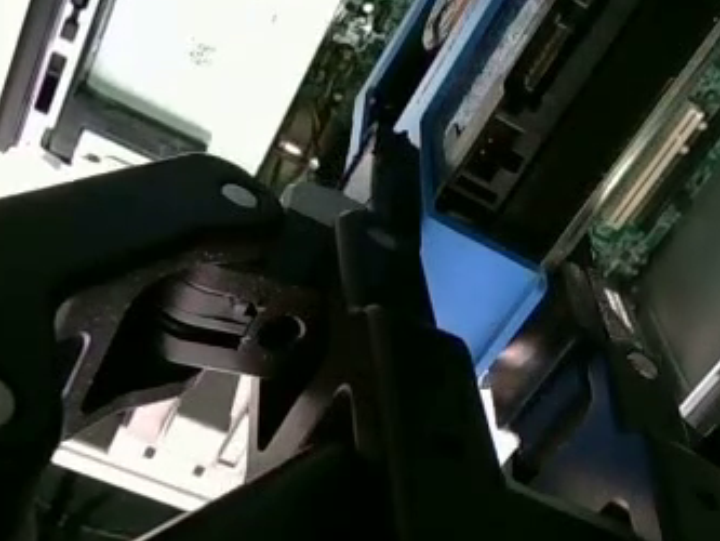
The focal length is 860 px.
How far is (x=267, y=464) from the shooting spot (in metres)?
0.104

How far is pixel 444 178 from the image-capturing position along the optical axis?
0.456 ft

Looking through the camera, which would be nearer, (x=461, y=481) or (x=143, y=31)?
(x=461, y=481)

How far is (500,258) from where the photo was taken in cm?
13.2

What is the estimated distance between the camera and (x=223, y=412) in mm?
471

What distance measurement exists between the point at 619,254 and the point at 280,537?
0.503m

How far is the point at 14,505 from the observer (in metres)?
0.068

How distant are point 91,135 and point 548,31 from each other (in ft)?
0.845

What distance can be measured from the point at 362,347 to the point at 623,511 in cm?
3.8

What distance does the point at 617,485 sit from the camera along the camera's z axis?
10.2 centimetres

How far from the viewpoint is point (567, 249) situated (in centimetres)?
14.3

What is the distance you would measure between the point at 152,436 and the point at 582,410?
56.5 cm

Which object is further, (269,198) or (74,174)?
(74,174)

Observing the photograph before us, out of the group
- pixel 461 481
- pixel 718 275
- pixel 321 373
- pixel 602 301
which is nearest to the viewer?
pixel 461 481

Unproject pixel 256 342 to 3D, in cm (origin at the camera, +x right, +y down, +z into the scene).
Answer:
(-1.3, 0.9, 11.0)

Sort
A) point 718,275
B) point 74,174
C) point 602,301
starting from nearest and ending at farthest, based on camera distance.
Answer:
point 602,301 → point 74,174 → point 718,275

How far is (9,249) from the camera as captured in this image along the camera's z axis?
0.275 ft

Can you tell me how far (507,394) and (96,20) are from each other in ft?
0.846

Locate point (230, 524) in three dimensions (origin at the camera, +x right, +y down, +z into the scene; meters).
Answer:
(-0.011, 0.022, 0.073)

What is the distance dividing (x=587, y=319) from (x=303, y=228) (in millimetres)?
47

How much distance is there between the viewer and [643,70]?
5.09 inches

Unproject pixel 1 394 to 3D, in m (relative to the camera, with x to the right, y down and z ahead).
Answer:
(-0.028, 0.010, 0.070)

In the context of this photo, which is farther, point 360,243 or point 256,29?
point 256,29
